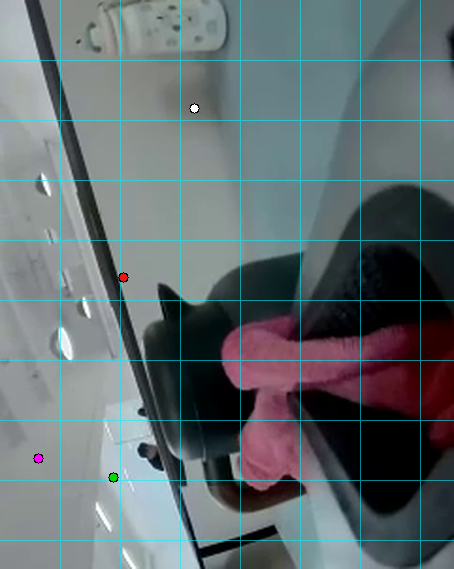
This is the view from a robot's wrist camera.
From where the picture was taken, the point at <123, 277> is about 46 centimetres away.
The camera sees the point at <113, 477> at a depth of 451 centimetres.
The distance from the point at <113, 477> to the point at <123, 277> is 595 centimetres.
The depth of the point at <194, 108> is 49 centimetres.
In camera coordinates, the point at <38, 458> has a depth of 297 centimetres.
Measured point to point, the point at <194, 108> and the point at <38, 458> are 458 centimetres apart.
